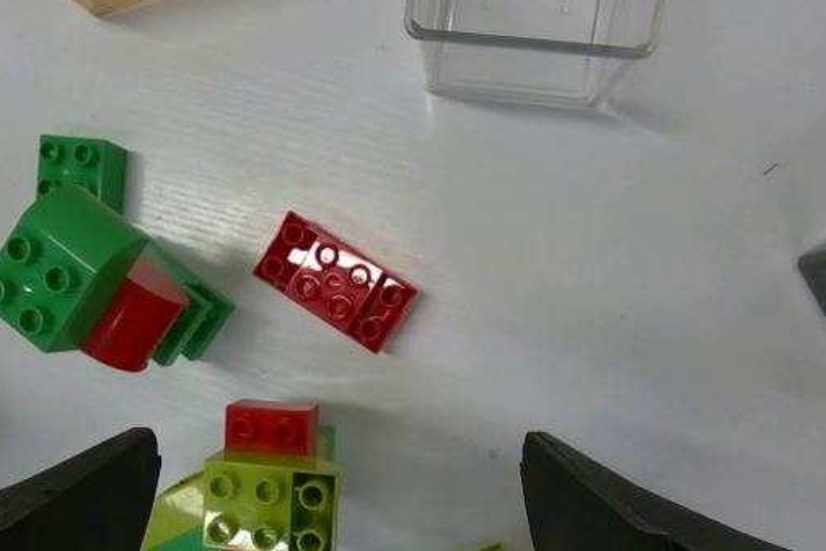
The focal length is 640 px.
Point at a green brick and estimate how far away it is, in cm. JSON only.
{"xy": [56, 277], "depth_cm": 20.0}
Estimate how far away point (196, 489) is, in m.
0.270
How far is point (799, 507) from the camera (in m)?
0.264
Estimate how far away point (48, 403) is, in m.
0.310
